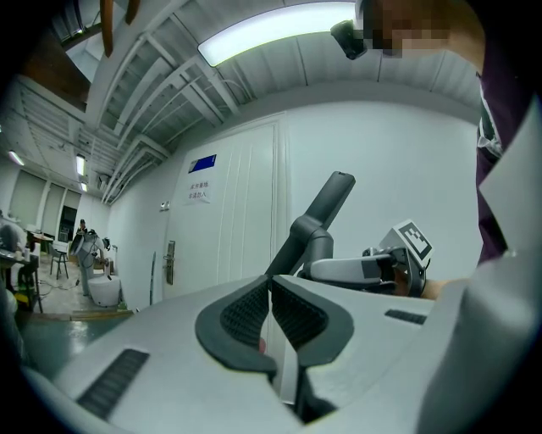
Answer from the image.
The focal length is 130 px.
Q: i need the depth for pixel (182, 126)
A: About 129.0 cm from the camera.
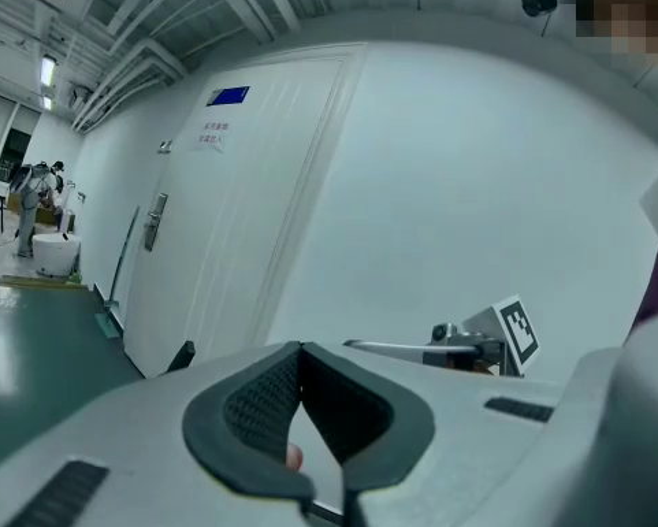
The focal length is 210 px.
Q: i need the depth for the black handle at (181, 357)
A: About 38.2 cm from the camera.
